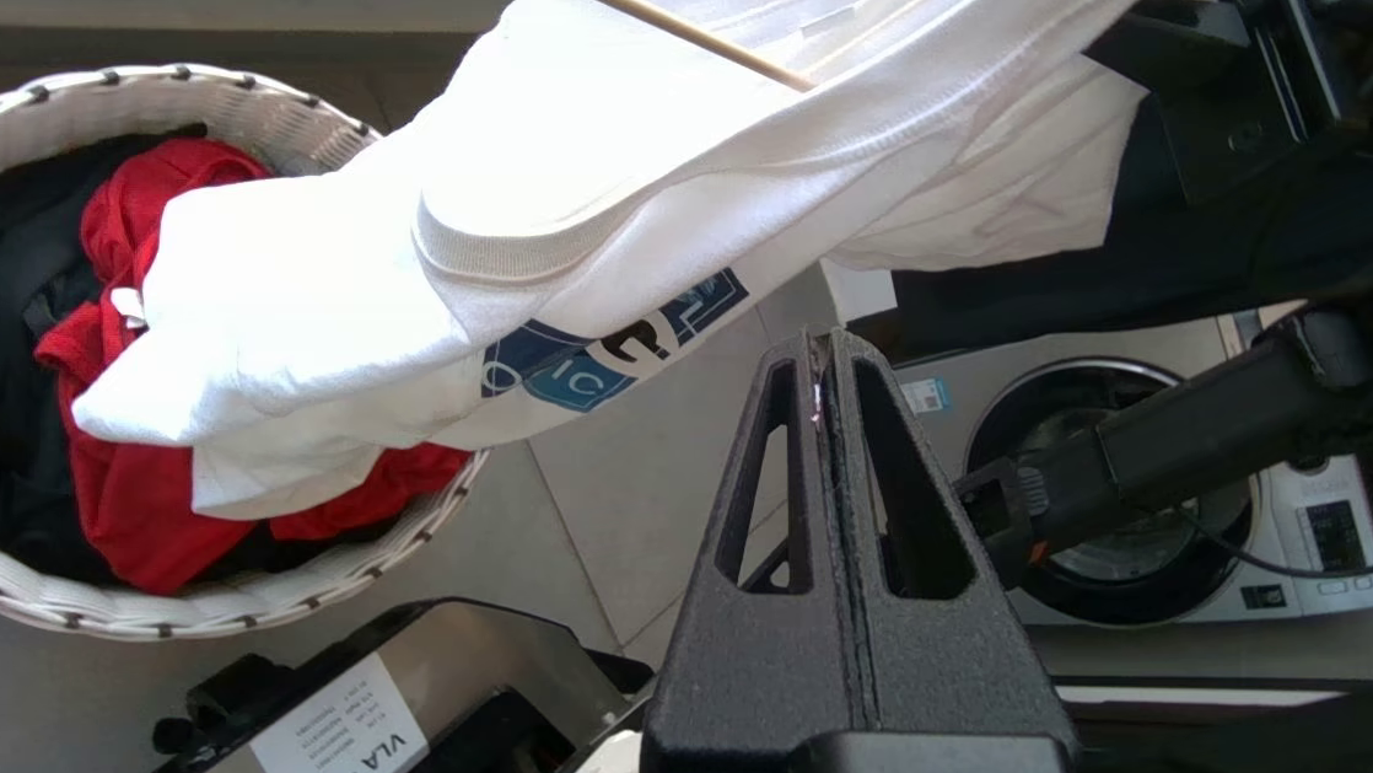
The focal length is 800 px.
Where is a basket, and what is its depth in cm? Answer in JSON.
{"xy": [66, 112], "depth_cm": 48.0}
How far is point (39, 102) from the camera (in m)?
0.459
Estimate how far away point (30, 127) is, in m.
0.468
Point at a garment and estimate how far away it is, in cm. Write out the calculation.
Location: (28, 280)
Opposite edges: (16, 560), (65, 152)
Size in the image = sqrt((65 - 16)**2 + (560 - 152)**2) = 411 px
Real size ~ 25.8 cm
Depth = focal length * real size / size in the image = 800 * 25.8 / 411 = 50.2 cm
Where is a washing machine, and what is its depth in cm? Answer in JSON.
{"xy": [1006, 397], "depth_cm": 142.4}
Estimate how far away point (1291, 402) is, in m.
0.457
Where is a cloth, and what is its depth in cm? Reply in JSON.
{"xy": [160, 542], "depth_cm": 49.3}
